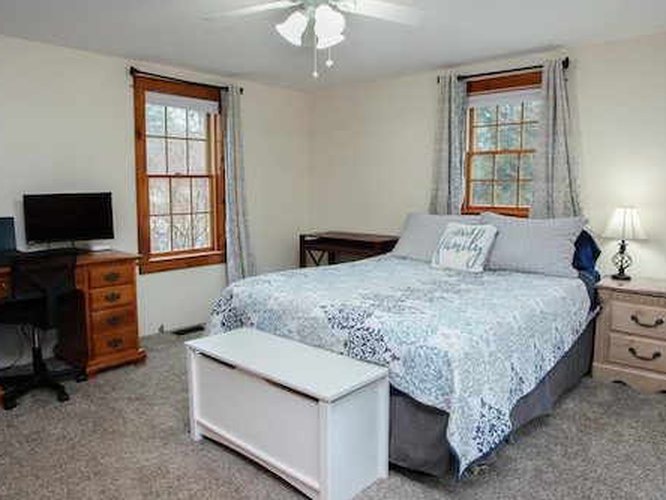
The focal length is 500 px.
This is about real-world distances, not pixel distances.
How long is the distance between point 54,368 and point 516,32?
3.97 metres

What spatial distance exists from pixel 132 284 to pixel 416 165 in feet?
8.86

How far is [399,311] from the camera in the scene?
7.91 ft

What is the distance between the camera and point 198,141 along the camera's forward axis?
4633mm

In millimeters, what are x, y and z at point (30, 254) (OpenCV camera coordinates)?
(-1763, 25, 2850)

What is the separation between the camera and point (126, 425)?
8.88 feet

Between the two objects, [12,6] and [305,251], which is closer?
[12,6]

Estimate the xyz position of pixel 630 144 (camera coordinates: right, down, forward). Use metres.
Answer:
(2.10, -0.75, 3.58)

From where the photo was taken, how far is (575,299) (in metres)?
3.05

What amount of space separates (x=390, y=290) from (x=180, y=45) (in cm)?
236

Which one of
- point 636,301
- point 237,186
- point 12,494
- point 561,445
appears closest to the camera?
point 12,494

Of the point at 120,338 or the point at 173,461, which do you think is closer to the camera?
the point at 173,461

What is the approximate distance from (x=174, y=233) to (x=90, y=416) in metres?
2.04

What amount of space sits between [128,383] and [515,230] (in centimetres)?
286

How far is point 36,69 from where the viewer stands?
11.4 feet

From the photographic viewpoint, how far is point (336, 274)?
3.35 meters

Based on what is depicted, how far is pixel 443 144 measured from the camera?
4345mm

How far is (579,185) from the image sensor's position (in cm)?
380

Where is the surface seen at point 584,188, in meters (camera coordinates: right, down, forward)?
(1.88, -0.47, 3.80)

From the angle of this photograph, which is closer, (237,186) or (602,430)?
(602,430)

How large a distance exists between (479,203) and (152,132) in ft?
9.58

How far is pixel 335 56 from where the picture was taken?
3897 millimetres

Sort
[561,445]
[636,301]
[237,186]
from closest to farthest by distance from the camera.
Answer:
[561,445] < [636,301] < [237,186]
